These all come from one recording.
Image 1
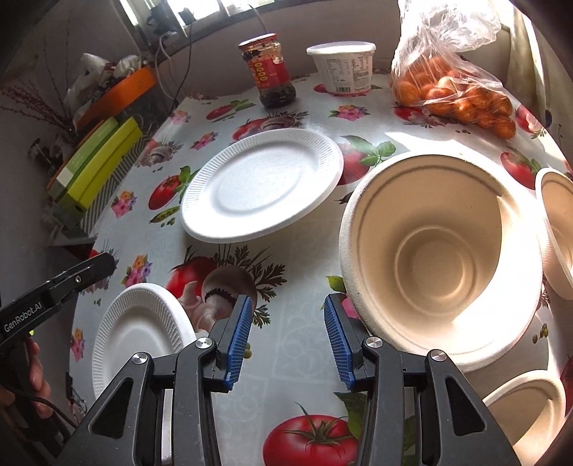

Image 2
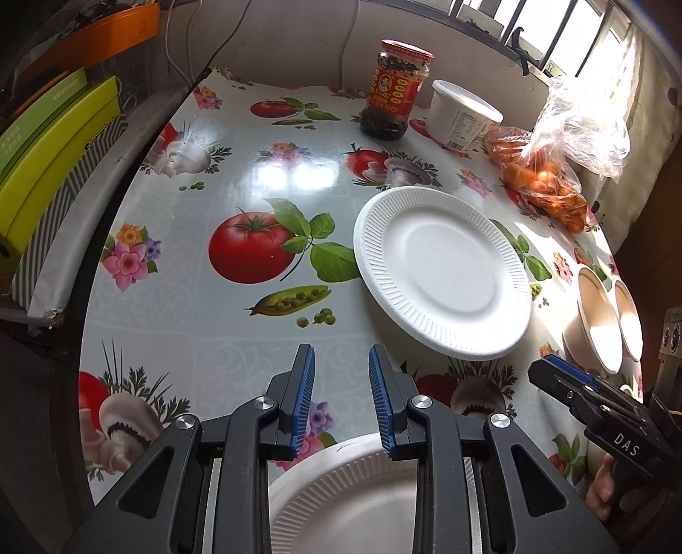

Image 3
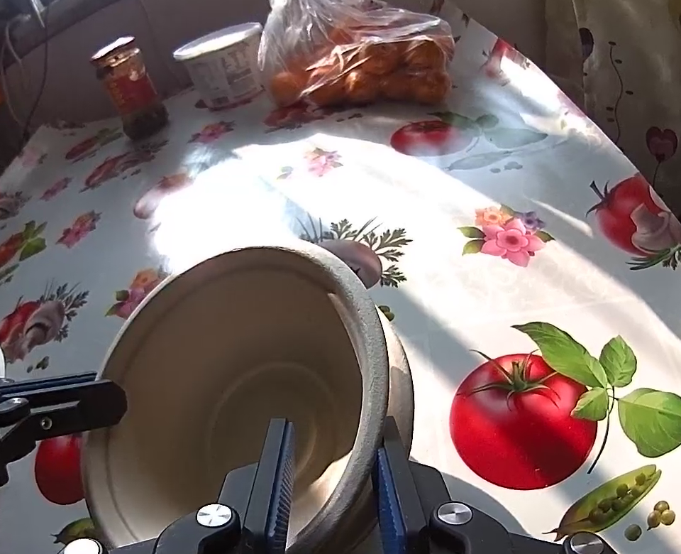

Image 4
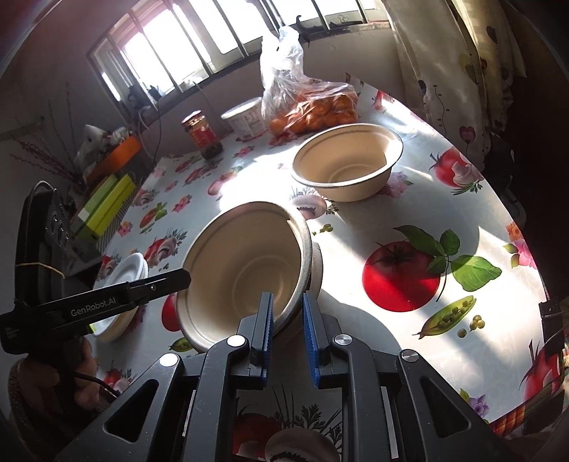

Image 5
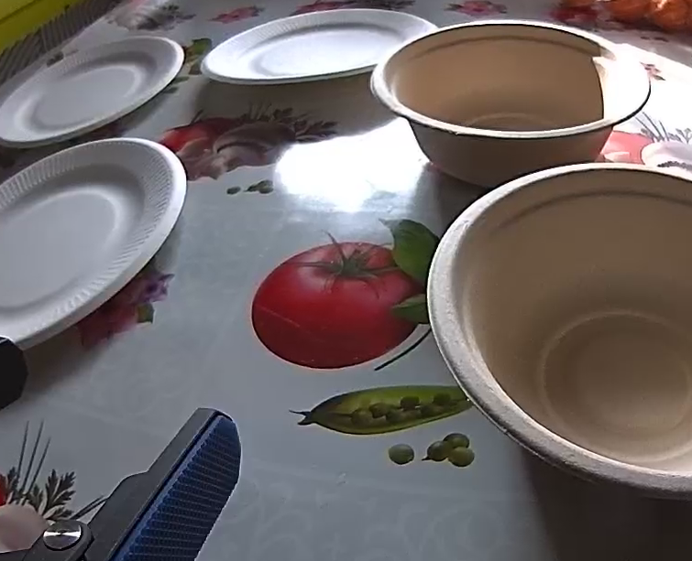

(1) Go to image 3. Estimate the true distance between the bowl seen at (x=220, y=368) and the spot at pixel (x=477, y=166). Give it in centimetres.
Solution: 23.8 centimeters or so.
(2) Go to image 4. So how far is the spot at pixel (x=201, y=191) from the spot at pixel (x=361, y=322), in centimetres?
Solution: Somewhere around 39.6 centimeters.
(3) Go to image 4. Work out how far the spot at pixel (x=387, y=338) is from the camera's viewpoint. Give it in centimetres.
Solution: The camera is 13.6 centimeters from the spot at pixel (x=387, y=338).
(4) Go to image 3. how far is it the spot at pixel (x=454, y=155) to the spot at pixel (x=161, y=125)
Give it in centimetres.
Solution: Just about 40.3 centimeters.
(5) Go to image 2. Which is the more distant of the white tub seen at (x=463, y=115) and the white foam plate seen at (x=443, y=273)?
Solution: It would be the white tub.
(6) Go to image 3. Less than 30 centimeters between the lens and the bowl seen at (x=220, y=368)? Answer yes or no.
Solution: Yes.
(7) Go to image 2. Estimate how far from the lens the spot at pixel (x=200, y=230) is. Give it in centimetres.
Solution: Estimated at 18.8 centimeters.
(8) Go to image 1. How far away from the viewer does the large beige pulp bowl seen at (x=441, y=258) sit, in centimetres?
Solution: Roughly 13.1 centimeters from the viewpoint.
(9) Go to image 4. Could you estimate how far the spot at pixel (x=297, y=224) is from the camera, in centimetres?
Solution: 14.6 centimeters or so.
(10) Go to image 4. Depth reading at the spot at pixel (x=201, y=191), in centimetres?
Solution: Around 42.6 centimeters.
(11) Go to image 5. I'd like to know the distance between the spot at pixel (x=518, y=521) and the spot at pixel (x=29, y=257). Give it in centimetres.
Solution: Just about 27.1 centimeters.
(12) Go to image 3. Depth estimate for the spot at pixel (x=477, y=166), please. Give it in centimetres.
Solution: Around 31.2 centimeters.
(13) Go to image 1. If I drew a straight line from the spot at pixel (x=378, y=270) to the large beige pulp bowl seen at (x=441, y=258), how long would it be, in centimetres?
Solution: Roughly 5.8 centimeters in a straight line.
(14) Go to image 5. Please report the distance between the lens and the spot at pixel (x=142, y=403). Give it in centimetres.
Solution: It's about 19.8 centimeters away.
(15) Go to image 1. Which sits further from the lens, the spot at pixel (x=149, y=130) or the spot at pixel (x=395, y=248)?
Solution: The spot at pixel (x=149, y=130) is deeper.
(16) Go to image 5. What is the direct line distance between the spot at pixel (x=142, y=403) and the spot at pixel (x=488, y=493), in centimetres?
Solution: Estimated: 12.6 centimeters.
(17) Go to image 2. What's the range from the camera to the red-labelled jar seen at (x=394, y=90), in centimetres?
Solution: The depth is 23.8 centimeters.
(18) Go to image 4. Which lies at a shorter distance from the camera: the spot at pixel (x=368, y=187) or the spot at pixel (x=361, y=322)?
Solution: The spot at pixel (x=361, y=322), by the look of it.
